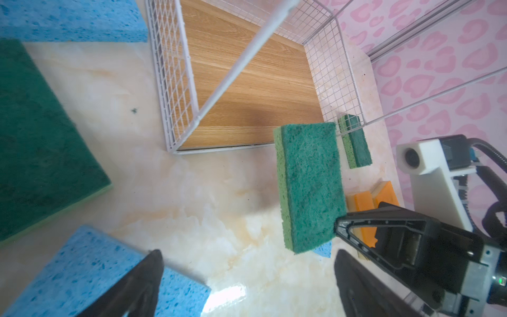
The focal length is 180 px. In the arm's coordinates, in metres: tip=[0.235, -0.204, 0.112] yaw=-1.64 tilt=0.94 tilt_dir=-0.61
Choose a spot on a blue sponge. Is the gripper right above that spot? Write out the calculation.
Blue sponge: pixel (94, 260)
Going straight down, the gripper lands at: (184, 241)
Gap right in the image ≈ -0.067 m
Gap up in the image ≈ -0.006 m
Image right, in the arm's axes = (cos(yaw), sin(yaw)) = (cos(-1.64), sin(-1.64)) = (-0.069, -0.998)
Image up, in the arm's axes = (-sin(yaw), cos(yaw)) = (0.998, -0.069)
Move = gap right * image right + gap up * image up = -0.067 * (-0.069, -0.998) + (-0.006) * (0.998, -0.069) = (-0.001, 0.067) m
Goal = tip + move = (0.235, -0.204) + (-0.001, 0.067) = (0.234, -0.137) m
Distance to move = sqrt((-0.001)^2 + 0.067^2) = 0.067 m
Lined up (within 0.02 m)? 0.067 >= 0.02, so no
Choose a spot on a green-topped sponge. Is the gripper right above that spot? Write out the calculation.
Green-topped sponge: pixel (51, 173)
Going straight down, the gripper lands at: (184, 241)
Gap right in the image ≈ -0.100 m
Gap up in the image ≈ 0.049 m
Image right, in the arm's axes = (cos(yaw), sin(yaw)) = (cos(-1.64), sin(-1.64)) = (-0.069, -0.998)
Image up, in the arm's axes = (-sin(yaw), cos(yaw)) = (0.998, -0.069)
Move = gap right * image right + gap up * image up = -0.100 * (-0.069, -0.998) + 0.049 * (0.998, -0.069) = (0.056, 0.096) m
Goal = tip + move = (0.235, -0.204) + (0.056, 0.096) = (0.291, -0.108) m
Distance to move = sqrt(0.056^2 + 0.096^2) = 0.111 m
Lined up (within 0.02 m)? 0.111 >= 0.02, so no
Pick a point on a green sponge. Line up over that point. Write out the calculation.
Green sponge: pixel (312, 197)
Going straight down, the gripper lands at: (184, 241)
Gap right in the image ≈ 0.095 m
Gap up in the image ≈ 0.038 m
Image right, in the arm's axes = (cos(yaw), sin(yaw)) = (cos(-1.64), sin(-1.64)) = (-0.069, -0.998)
Image up, in the arm's axes = (-sin(yaw), cos(yaw)) = (0.998, -0.069)
Move = gap right * image right + gap up * image up = 0.095 * (-0.069, -0.998) + 0.038 * (0.998, -0.069) = (0.031, -0.097) m
Goal = tip + move = (0.235, -0.204) + (0.031, -0.097) = (0.266, -0.301) m
Distance to move = sqrt(0.031^2 + (-0.097)^2) = 0.102 m
Already lined up (within 0.02 m)? 0.102 >= 0.02, so no
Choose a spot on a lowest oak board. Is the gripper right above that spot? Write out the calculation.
Lowest oak board: pixel (270, 98)
Going straight down, the gripper lands at: (184, 241)
Gap right in the image ≈ 0.108 m
Gap up in the image ≈ 0.185 m
Image right, in the arm's axes = (cos(yaw), sin(yaw)) = (cos(-1.64), sin(-1.64)) = (-0.069, -0.998)
Image up, in the arm's axes = (-sin(yaw), cos(yaw)) = (0.998, -0.069)
Move = gap right * image right + gap up * image up = 0.108 * (-0.069, -0.998) + 0.185 * (0.998, -0.069) = (0.177, -0.121) m
Goal = tip + move = (0.235, -0.204) + (0.177, -0.121) = (0.412, -0.325) m
Distance to move = sqrt(0.177^2 + (-0.121)^2) = 0.214 m
Lined up (within 0.02 m)? 0.214 >= 0.02, so no
